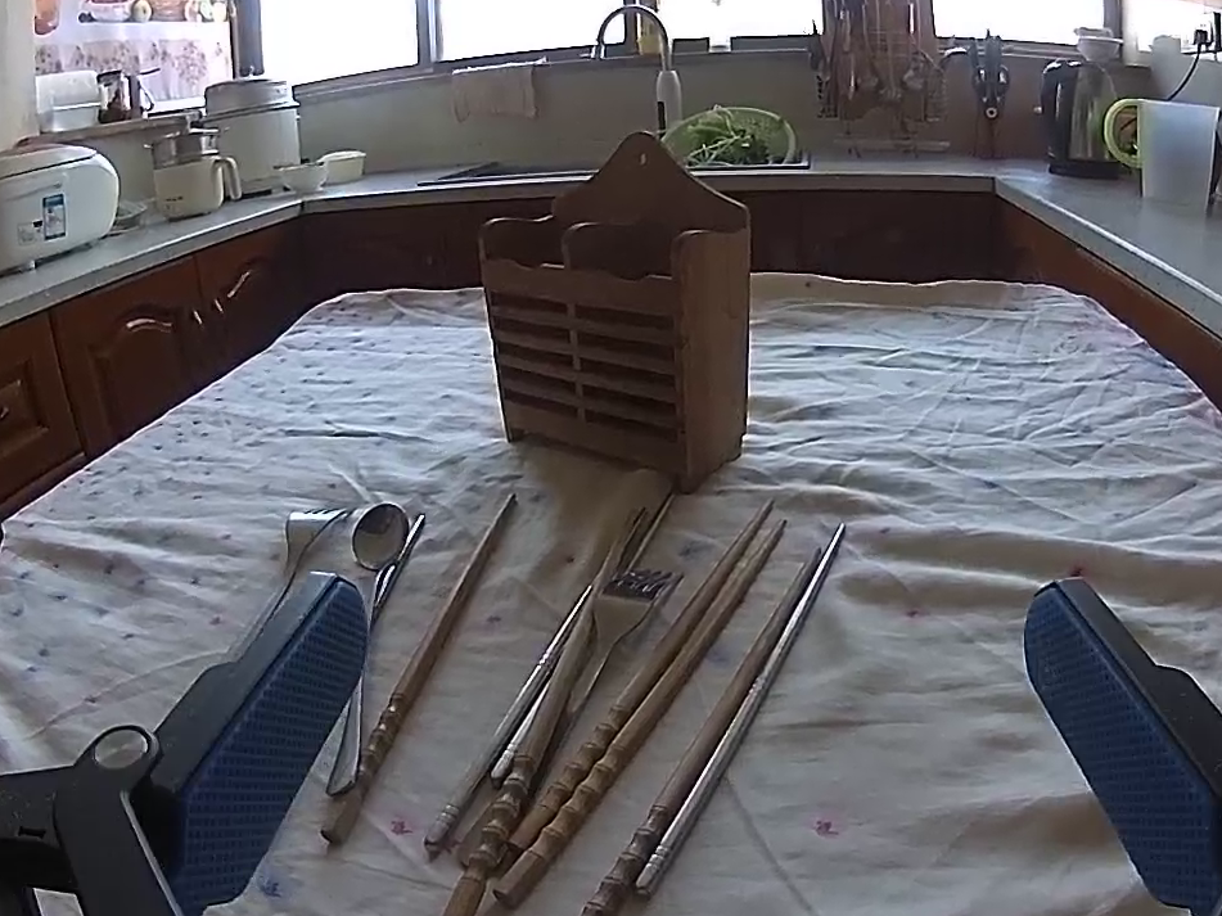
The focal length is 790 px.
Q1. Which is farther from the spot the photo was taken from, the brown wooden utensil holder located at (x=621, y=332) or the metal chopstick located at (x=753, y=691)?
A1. As for the brown wooden utensil holder located at (x=621, y=332) and the metal chopstick located at (x=753, y=691), the farther away is the brown wooden utensil holder.

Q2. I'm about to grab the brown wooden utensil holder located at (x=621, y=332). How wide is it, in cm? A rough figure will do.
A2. The brown wooden utensil holder located at (x=621, y=332) has a width of 16cm.

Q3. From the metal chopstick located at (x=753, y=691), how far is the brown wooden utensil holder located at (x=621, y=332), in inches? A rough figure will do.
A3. The estimated distance from the brown wooden utensil holder located at (x=621, y=332) to the metal chopstick located at (x=753, y=691) is 8in.

